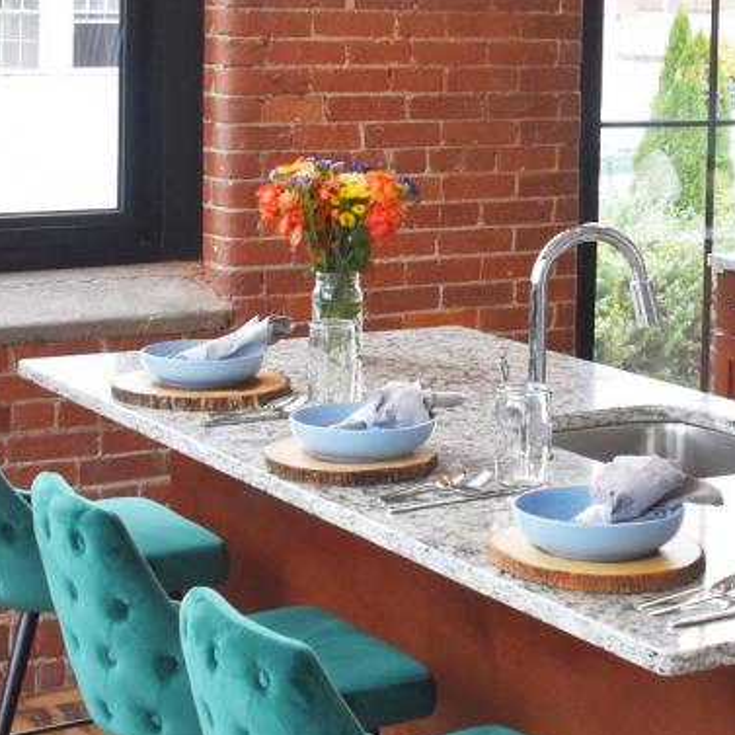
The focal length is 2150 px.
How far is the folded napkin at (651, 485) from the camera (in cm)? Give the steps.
Opposite edges: (580, 512), (720, 492)
Real size ≈ 17.6 cm
Size in pixels = sqrt((720 - 580)^2 + (512 - 492)^2) = 141 px
Depth = focal length * real size / size in pixels = 2150 * 17.6 / 141 = 268.4 cm
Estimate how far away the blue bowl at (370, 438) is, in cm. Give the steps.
Opposite edges: (289, 429), (433, 429)
Real size ≈ 20.7 cm
Size in pixels = 433 - 289 = 144 px
Depth = focal length * real size / size in pixels = 2150 * 20.7 / 144 = 309.1 cm
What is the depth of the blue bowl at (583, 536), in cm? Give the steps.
Opposite edges: (514, 503), (677, 535)
Real size ≈ 20.2 cm
Size in pixels = sqrt((677 - 514)^2 + (535 - 503)^2) = 166 px
Depth = focal length * real size / size in pixels = 2150 * 20.2 / 166 = 261.6 cm
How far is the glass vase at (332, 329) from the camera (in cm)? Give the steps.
Opposite edges: (337, 271), (334, 403)
Real size ≈ 22.4 cm
Size in pixels = sqrt((337 - 334)^2 + (403 - 271)^2) = 132 px
Depth = focal length * real size / size in pixels = 2150 * 22.4 / 132 = 364.8 cm
